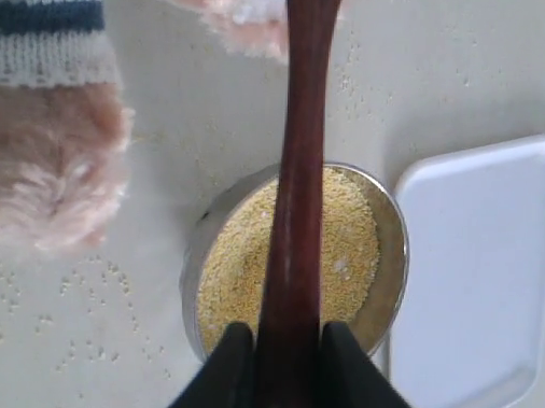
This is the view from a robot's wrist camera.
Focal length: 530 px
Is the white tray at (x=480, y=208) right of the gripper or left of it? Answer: right
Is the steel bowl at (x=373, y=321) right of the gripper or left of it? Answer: right
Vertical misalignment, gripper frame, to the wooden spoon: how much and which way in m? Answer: 0.016 m up
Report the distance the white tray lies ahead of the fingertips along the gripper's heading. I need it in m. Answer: 0.313 m
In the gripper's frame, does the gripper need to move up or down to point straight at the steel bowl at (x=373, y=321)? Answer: down
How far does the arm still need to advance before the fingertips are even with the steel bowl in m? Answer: 0.181 m
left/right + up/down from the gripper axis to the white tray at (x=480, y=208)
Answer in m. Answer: 0.163 m right, 0.073 m down
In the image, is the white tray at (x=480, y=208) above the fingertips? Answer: yes
